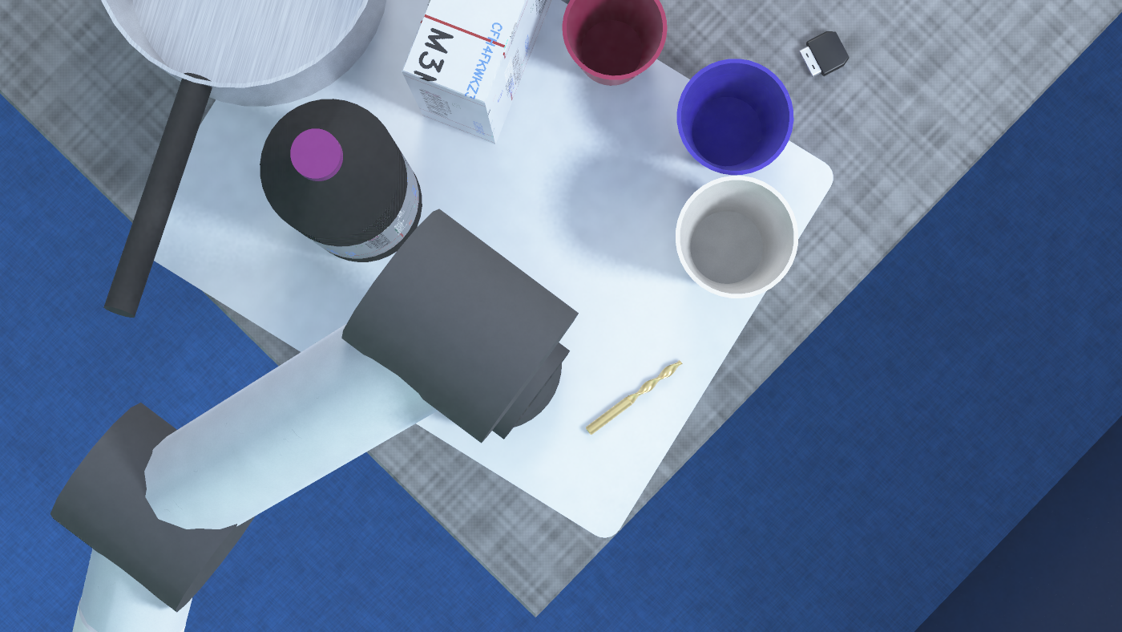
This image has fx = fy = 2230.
> distance camera the plug near (824, 54)
[feet] A rough figure will do.
about 5 feet
> How far is it from the cup near (735, 116) over to pixel (271, 119), in feet? A rough figure will do.
about 1 foot
> Distance of the cup near (735, 116) from the lens, in feet? A rough figure will do.
about 5 feet
> Which has the larger depth value, the bottle near (341, 180) or pixel (1003, 50)?
pixel (1003, 50)
> Pixel (1003, 50) to the bottle near (341, 180), how far, in feet? A rough figure will do.
about 2 feet
> For this image, determine the depth of pixel (329, 57). [feet] A rough figure will do.
about 5 feet
> How far away from the viewer does pixel (821, 337) sit, in feet? A rough figure will do.
about 8 feet
> What's the range from the camera to pixel (791, 122), in feet? A rough figure will do.
about 5 feet
